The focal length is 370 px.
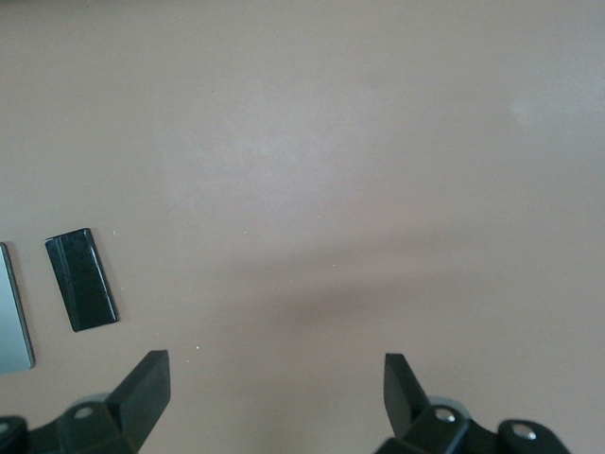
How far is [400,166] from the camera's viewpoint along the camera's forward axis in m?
0.566

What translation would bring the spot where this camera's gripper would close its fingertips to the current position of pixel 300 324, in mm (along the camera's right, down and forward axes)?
(3, 96, 427)

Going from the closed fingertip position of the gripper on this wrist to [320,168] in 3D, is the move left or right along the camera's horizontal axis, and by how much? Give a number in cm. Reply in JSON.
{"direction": "right", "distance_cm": 3.6}

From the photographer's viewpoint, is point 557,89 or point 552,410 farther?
point 552,410

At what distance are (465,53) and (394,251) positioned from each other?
318 mm

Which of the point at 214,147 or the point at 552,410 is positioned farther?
the point at 552,410

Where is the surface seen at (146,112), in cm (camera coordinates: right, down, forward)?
(-24.4, -17.8, 55.8)

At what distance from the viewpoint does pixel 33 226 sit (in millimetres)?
575

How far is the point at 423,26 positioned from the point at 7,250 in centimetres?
73.5

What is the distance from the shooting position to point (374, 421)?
606mm

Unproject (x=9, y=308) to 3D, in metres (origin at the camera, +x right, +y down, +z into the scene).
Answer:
(-0.469, 0.128, 0.576)

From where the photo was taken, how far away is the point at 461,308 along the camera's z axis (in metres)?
0.587

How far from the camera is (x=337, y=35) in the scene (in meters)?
0.546

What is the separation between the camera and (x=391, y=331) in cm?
59.1

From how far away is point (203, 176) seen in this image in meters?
0.567

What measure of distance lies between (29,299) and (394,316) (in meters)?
0.591

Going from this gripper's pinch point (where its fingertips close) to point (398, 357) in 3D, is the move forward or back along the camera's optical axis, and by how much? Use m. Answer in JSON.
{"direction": "back", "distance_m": 0.027}

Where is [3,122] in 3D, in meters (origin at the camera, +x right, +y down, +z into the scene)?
(-0.465, -0.163, 0.559)

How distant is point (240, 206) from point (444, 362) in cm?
41.7

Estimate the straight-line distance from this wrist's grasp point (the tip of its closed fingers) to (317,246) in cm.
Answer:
41.7

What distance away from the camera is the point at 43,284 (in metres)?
0.585

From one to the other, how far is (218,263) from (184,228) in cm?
7.7

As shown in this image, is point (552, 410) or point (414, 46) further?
point (552, 410)

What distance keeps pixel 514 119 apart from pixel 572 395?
463 millimetres

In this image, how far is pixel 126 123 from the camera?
55.9 cm
